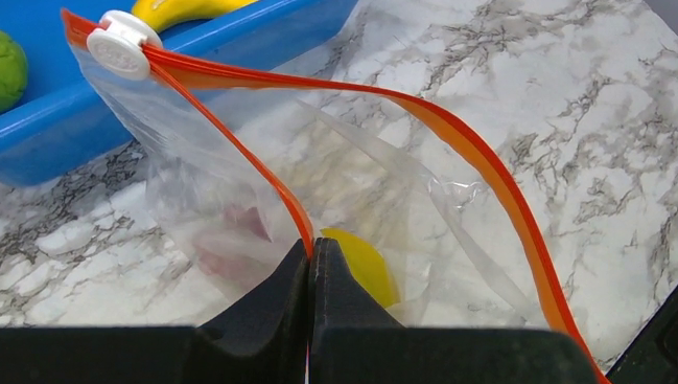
Need to know if the spot at pixel 397,278 is further from the camera than the spot at pixel 363,49. (Y/N) -> N
Please compare the spot at pixel 48,230 and the spot at pixel 510,317 and say which is nearer to the camera. -> spot at pixel 48,230
Give the depth of the spot at pixel 358,231 relative to the camera. (Unit: meters) Round it. Leave out the unit. -> 0.40
how far the spot at pixel 397,278 from the spot at pixel 358,231
(Unit: meters) Round it. Leave out the unit. -> 0.05
distance from camera to the spot at pixel 654,285? (Unit: meters) Round it. Leave out the unit. -> 0.45
Depth estimate for the spot at pixel 114,232, please. (Unit: meters) Round it. Leave out the unit. -> 0.35
